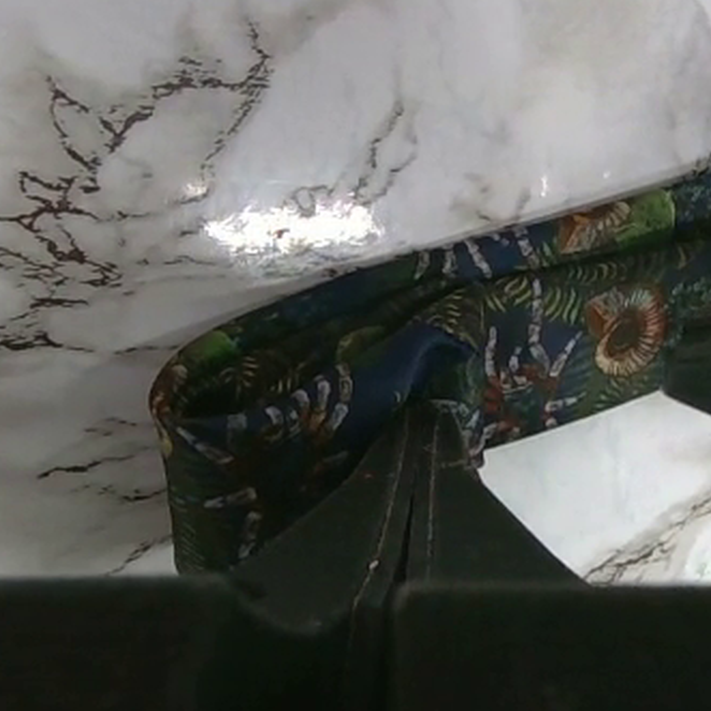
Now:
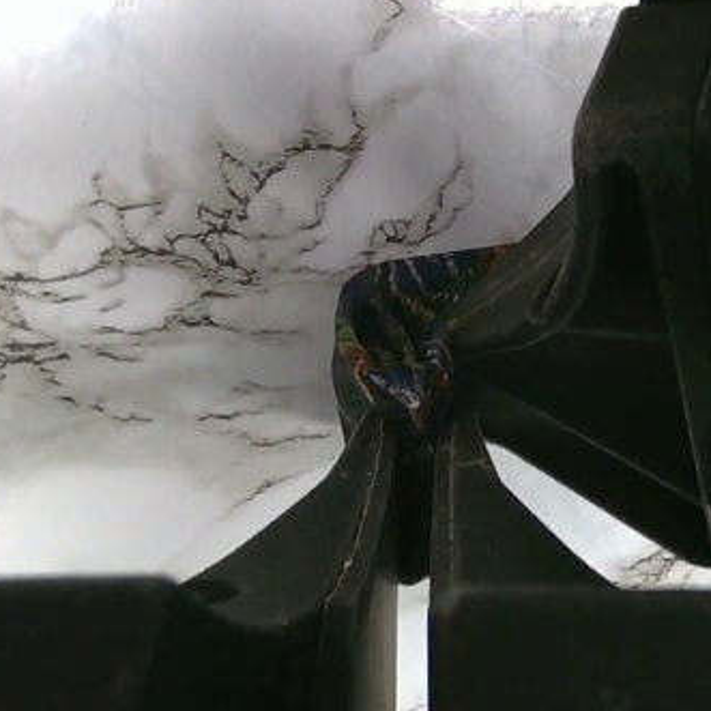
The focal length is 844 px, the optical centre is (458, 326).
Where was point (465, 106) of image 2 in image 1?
[407, 27]
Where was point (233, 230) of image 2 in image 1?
[76, 208]
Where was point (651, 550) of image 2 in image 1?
[604, 558]
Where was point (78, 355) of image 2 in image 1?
out of view
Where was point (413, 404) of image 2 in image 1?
moved
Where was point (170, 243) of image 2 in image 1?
out of view
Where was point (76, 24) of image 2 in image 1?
out of view
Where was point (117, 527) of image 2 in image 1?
out of view
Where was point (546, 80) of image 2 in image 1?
out of view
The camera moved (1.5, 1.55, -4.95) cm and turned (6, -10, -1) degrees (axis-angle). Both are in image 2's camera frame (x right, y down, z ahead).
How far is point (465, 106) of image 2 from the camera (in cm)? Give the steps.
In image 1: (407, 27)
Lens distortion: small
Without the rotation = (407, 27) rotated by (-6, 10, 1) degrees = (559, 123)
Disparity in x = 559 - 465 = 94 px
Pixels from centre = 559 - 458 = 101 px
Depth = (focal length · move right - pixels from centre · move ahead) / disparity = (844 · 1.5 - 101 · (-4.95)) / 94 = (1266 - (-499.95)) / 94 = 1765.95 / 94 = 18.8 cm
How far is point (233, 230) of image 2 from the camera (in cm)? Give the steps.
In image 1: (76, 208)
Lens distortion: small
Without the rotation = (76, 208) rotated by (-6, 10, 1) degrees = (246, 297)
Disparity in y = 297 - 230 = 67 px
Pixels from centre = 297 - 326 = -29 px
Depth = (focal length · move down - pixels from centre · move ahead) / disparity = (844 · 1.55 - (-29) · (-4.95)) / 67 = (1308.2 - 143.55) / 67 = 1164.65 / 67 = 17.4 cm
